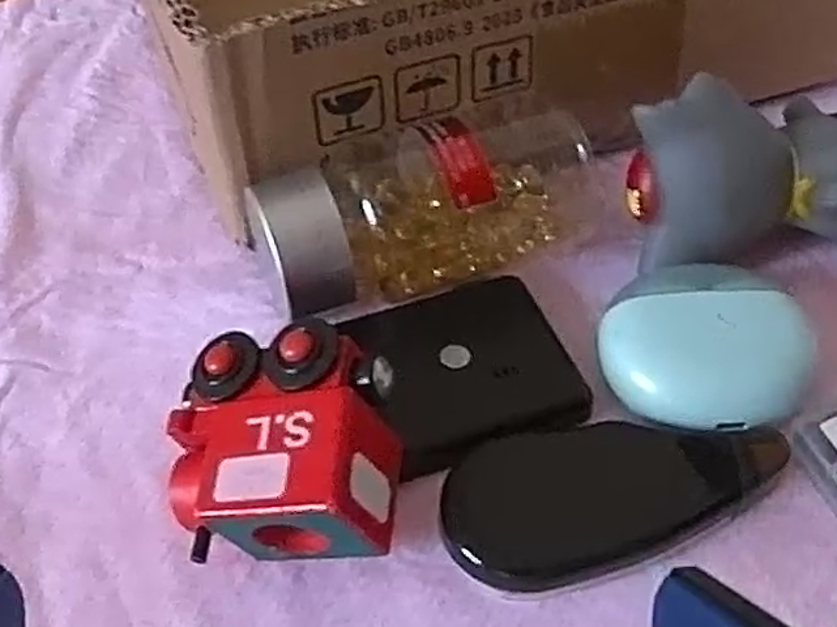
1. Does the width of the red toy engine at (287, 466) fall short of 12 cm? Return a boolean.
true
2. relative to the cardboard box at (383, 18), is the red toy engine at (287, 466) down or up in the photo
down
